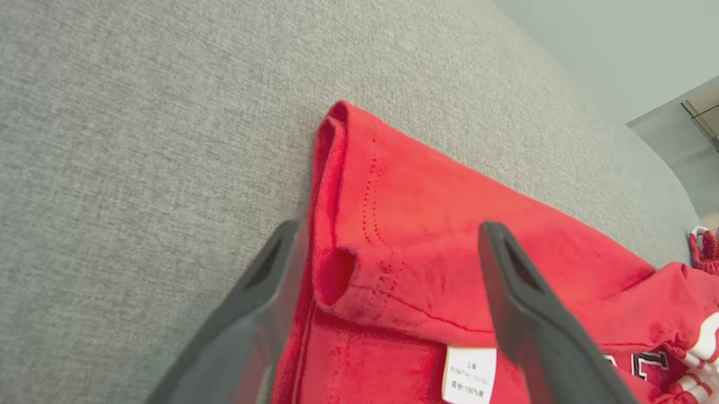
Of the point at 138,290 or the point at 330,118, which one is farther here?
the point at 330,118

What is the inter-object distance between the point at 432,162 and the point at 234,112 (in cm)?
8.3

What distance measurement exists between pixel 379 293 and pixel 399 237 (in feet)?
0.098

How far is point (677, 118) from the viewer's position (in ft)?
10.040

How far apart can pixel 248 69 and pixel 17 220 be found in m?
0.090

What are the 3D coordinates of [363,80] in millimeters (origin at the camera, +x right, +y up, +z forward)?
(3, 57, 202)

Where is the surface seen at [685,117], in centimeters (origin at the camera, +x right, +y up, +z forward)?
(258.2, 67.1, 324.4)

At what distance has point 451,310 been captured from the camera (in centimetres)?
15.4

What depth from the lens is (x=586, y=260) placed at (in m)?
0.249

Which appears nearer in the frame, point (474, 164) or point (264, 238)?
point (264, 238)

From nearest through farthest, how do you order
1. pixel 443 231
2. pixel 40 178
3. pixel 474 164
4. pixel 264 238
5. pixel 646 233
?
pixel 40 178
pixel 264 238
pixel 443 231
pixel 474 164
pixel 646 233

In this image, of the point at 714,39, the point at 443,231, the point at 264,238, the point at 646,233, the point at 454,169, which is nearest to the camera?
the point at 264,238

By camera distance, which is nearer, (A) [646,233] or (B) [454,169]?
(B) [454,169]

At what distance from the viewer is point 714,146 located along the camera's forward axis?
343.7 centimetres

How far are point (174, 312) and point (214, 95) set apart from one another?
0.244 feet

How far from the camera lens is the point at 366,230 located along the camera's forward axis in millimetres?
153

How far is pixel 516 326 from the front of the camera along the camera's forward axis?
79mm

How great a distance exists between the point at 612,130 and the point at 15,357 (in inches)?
19.85

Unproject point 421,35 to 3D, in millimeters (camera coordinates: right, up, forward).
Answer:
(37, 98, 252)

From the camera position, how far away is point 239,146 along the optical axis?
0.493 ft

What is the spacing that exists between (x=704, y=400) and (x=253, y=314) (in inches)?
12.65

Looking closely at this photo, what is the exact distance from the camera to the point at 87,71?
0.427ft

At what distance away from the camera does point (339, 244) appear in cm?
14.3
